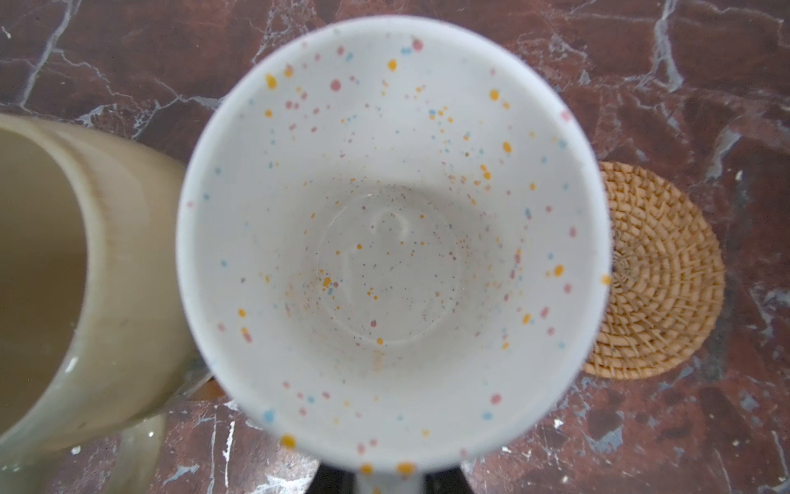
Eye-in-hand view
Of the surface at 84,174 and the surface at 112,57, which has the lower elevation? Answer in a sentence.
It's the surface at 112,57.
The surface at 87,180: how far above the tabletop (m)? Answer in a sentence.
It's 0.096 m up.
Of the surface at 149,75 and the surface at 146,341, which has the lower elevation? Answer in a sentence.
The surface at 149,75 is lower.
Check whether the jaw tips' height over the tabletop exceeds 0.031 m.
yes
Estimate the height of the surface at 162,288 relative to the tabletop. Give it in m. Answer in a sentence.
It's 0.085 m up.
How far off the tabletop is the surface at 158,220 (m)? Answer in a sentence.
Its height is 0.085 m.
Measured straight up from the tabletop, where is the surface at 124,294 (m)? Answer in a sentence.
It's 0.092 m up.
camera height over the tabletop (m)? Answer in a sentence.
The camera is at 0.159 m.
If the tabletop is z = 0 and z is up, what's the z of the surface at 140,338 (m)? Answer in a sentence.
Its height is 0.087 m.
